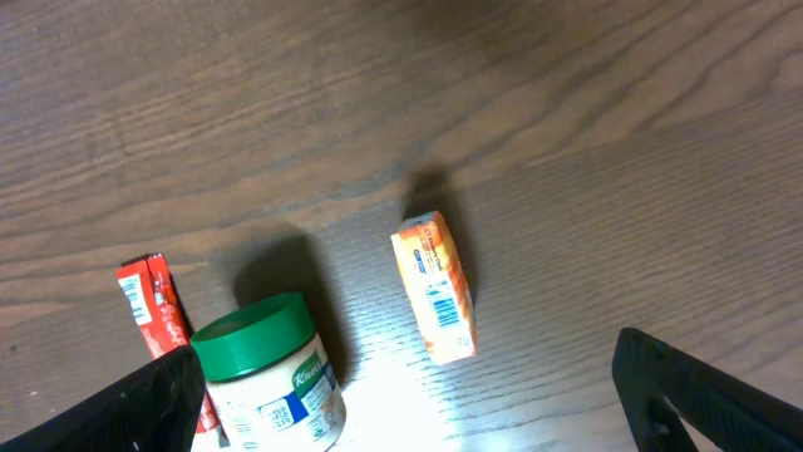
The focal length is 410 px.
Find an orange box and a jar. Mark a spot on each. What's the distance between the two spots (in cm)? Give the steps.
Orange box: pixel (428, 259), depth ~ 20.6 cm
Jar: pixel (271, 383), depth ~ 20.9 cm
Offset in the image plane ~ 10.3 cm
Depth offset = 20.9 - 20.6 = 0.3 cm
Total distance = sqrt(offset in the image plane**2 + depth offset**2) = sqrt(10.3**2 + 0.3**2) = 10.3 cm
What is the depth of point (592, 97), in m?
0.241
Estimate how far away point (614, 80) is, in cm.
23.9
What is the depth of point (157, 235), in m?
0.270
